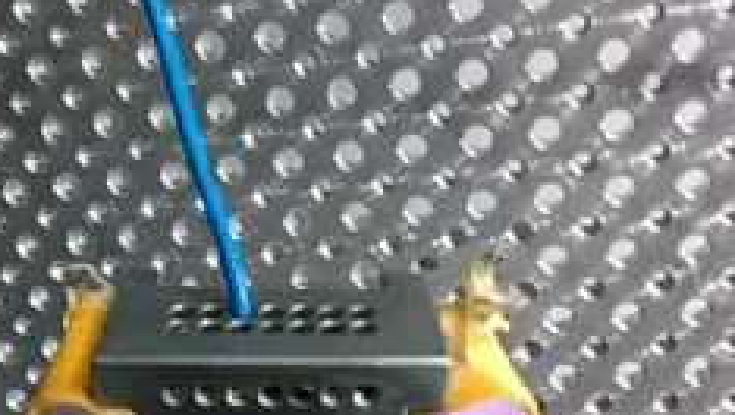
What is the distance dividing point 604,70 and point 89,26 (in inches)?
6.35

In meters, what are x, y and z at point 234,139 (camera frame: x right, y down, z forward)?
(-0.044, -0.022, 0.307)

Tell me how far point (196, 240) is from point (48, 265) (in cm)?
5.8

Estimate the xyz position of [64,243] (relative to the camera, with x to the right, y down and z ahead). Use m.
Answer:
(-0.108, 0.013, 0.326)

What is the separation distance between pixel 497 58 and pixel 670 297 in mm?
91

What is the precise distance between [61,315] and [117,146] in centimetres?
7.0

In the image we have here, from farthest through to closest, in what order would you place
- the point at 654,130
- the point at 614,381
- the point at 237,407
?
1. the point at 614,381
2. the point at 654,130
3. the point at 237,407

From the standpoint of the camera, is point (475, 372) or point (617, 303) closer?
point (475, 372)

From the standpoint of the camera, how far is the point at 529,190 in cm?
29.8

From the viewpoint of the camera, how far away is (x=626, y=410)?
312 mm

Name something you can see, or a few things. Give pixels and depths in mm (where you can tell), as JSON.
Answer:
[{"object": "grey connector", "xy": [265, 372], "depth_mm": 112}, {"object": "blue cable", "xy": [183, 121]}]

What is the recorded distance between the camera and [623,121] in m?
0.29

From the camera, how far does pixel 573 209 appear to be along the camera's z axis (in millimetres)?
298

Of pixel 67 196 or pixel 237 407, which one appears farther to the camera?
pixel 67 196

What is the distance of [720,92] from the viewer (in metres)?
0.28

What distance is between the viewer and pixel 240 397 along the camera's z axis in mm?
114

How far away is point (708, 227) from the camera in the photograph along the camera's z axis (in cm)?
29.4

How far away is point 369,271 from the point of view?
313 mm
